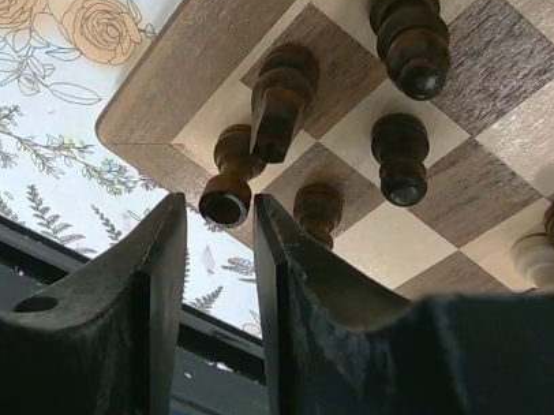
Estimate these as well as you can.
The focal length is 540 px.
(1) From the wrist camera's view, which side of the dark pawn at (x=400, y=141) faces away from the gripper: left or right?
Solution: right
(2) Moving sideways, through which edge could the dark pawn leave the frame after the shorter trip: right or left?
Solution: right
